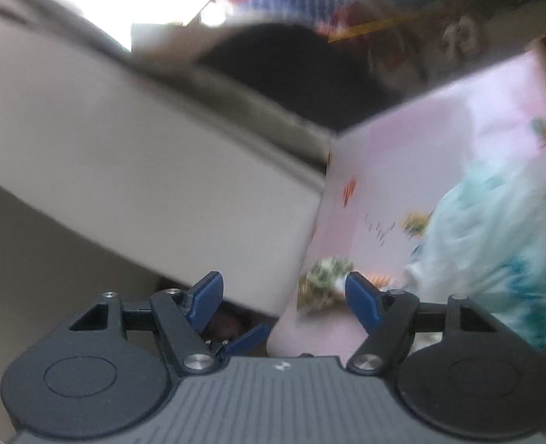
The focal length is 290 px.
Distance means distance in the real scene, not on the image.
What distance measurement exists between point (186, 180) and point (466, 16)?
1.385 metres

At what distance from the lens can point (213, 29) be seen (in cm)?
52.7

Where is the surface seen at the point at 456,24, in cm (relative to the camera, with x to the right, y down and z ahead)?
(79.4, -86.8, 84.1)

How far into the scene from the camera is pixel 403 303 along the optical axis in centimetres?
8.8

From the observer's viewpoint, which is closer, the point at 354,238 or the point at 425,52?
the point at 354,238

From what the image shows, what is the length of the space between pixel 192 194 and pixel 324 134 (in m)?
0.390

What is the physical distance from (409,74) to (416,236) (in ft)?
3.383

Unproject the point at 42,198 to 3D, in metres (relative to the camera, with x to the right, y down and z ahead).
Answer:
(-0.431, -0.044, 0.409)

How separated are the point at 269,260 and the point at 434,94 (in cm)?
49.2

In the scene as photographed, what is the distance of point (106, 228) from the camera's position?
0.457 metres

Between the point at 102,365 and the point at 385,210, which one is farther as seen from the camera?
the point at 385,210

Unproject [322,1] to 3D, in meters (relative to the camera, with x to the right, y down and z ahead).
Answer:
(0.140, -0.655, 0.659)

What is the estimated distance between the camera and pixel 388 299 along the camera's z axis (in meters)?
0.098

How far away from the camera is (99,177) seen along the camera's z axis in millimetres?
456

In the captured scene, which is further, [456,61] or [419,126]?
[456,61]

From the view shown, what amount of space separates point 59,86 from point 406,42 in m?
1.451

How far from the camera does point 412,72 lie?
1.070 m

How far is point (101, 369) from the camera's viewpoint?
5.0cm

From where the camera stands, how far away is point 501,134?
0.321 m

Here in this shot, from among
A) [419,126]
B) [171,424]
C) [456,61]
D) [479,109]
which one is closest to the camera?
[171,424]

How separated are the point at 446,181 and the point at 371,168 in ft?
0.618

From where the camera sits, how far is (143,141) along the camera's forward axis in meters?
0.495

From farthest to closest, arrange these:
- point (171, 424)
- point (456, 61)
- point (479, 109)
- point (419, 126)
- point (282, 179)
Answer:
point (456, 61), point (282, 179), point (419, 126), point (479, 109), point (171, 424)
